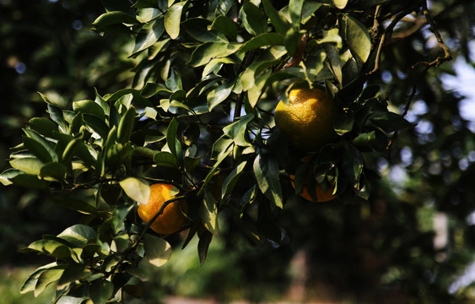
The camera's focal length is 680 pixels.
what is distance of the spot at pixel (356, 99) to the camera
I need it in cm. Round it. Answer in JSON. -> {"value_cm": 82}
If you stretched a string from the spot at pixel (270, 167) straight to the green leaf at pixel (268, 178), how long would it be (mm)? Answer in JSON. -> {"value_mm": 13}
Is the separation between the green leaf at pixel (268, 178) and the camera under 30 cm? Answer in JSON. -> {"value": false}
